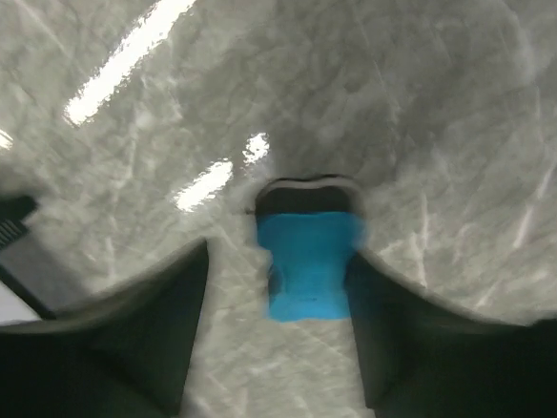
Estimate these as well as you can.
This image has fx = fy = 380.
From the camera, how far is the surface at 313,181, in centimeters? 15.9 cm.
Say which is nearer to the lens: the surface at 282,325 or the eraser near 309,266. The eraser near 309,266.
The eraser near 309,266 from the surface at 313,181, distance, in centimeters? 3.9 cm.
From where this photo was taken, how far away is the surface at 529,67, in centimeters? 12.3 cm.
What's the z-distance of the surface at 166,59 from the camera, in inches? 5.2 in.
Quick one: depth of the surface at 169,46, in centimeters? 12.9 cm.
